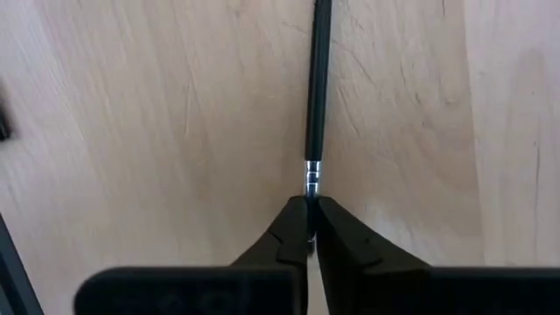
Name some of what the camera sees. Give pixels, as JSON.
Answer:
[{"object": "metal ferrule", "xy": [311, 178]}]

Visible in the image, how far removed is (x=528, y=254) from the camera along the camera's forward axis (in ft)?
0.27

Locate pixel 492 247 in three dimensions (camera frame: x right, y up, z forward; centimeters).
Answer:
(6.0, -2.5, 8.0)

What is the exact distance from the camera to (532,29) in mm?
62

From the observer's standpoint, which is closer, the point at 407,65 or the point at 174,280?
the point at 174,280

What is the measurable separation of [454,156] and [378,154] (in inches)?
0.75

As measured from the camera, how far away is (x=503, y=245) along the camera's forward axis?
80 millimetres

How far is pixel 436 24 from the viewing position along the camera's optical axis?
0.06m

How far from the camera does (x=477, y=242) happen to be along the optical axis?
0.263 ft

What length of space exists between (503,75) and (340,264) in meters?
0.06

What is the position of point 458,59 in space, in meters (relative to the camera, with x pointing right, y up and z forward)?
(0.041, 0.023, 0.065)

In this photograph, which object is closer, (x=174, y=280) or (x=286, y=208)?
(x=174, y=280)

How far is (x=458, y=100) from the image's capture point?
6.8 cm

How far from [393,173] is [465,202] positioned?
0.070 ft

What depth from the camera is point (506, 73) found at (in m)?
0.07

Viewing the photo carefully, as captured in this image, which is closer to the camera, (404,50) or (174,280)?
(174,280)

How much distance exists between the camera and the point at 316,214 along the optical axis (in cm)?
8.1
